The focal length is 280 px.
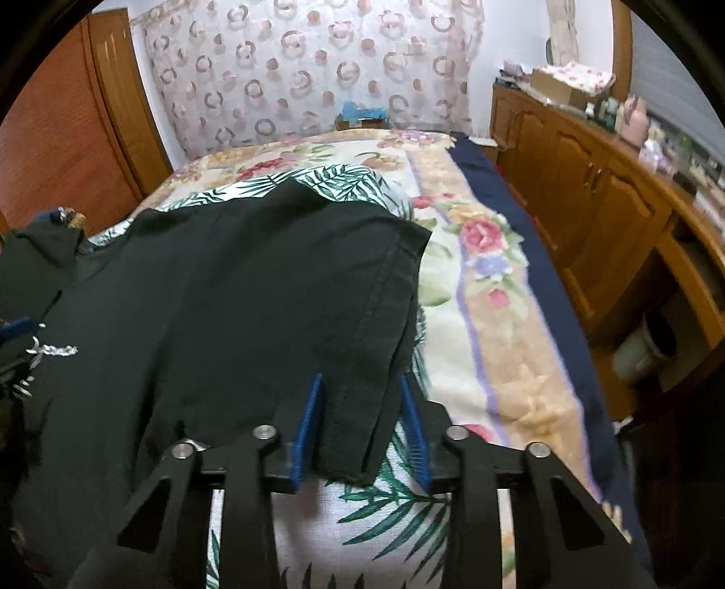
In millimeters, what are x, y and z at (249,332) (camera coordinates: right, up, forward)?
(-66, -12, 164)

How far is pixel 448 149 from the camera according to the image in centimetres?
96.3

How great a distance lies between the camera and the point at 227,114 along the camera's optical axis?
1.480m

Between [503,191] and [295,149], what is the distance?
2.731 feet

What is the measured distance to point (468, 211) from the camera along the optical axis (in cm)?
64.7

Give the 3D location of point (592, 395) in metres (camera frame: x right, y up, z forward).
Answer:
(0.386, -0.137, 0.339)

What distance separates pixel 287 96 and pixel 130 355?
76.68 inches

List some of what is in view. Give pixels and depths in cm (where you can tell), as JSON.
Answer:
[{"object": "floral quilt", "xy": [490, 272], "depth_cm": 51.7}, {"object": "wooden wardrobe", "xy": [67, 135]}, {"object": "wooden cabinet", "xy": [595, 190]}, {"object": "patterned curtain", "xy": [307, 68]}]

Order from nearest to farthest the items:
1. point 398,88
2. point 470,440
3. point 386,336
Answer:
1. point 470,440
2. point 386,336
3. point 398,88

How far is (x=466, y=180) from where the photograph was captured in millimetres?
779

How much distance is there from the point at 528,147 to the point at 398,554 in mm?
1686

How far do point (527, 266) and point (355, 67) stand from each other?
1656 mm

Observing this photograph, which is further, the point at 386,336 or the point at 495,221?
the point at 495,221

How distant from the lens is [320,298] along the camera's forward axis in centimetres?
17.0

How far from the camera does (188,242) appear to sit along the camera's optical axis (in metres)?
0.221

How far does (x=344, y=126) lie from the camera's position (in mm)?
1467

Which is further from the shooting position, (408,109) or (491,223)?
(408,109)

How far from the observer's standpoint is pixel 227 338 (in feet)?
0.533
